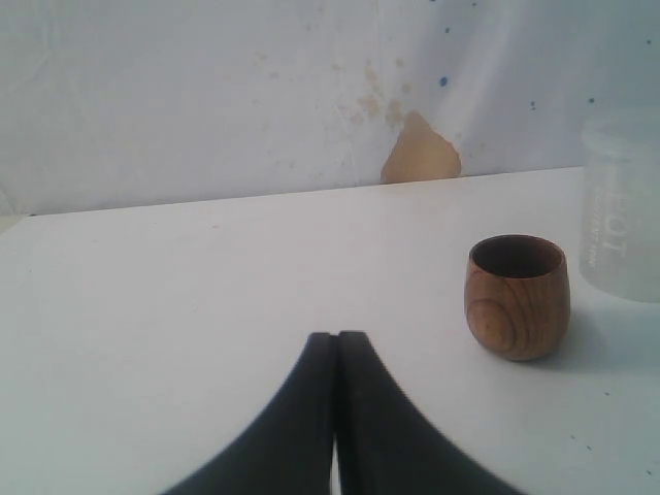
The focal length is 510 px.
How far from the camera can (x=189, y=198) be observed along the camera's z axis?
761mm

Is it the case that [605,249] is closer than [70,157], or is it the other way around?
[605,249]

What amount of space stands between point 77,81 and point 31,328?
33.3cm

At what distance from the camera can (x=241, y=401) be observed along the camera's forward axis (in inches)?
15.11

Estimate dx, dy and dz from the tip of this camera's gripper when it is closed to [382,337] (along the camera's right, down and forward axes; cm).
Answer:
(4.3, 6.3, 30.5)

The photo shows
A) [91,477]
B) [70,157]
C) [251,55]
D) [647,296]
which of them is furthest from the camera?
[70,157]

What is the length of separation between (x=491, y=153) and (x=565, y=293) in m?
0.351

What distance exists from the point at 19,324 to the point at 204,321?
0.201 meters

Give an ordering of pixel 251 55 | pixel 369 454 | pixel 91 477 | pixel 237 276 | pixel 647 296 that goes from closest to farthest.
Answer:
1. pixel 369 454
2. pixel 91 477
3. pixel 647 296
4. pixel 237 276
5. pixel 251 55

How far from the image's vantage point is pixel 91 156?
73.6cm

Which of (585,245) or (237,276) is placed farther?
(237,276)

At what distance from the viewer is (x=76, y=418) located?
0.395 metres

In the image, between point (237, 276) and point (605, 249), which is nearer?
point (605, 249)

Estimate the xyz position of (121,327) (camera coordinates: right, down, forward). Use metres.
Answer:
(-0.198, 0.098, 0.490)

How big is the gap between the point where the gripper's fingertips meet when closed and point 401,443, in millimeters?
48

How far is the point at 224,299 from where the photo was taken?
1.669 feet

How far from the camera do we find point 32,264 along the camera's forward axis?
25.12 inches

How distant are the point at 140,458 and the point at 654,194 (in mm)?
422

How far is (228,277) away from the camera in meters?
0.545

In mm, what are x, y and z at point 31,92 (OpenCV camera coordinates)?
(-396, -177, 685)

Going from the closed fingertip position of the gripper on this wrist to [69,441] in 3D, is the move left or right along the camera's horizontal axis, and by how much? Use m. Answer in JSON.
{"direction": "left", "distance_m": 0.191}

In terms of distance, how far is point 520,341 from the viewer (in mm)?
363

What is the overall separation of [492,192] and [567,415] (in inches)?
13.67

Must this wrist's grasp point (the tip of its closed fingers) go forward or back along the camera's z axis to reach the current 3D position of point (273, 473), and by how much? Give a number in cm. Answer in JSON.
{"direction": "back", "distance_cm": 5.6}

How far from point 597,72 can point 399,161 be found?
0.253 m

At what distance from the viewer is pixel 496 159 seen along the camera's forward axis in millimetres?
677

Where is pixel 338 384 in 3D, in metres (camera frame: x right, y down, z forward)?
(0.002, 0.030, 0.095)
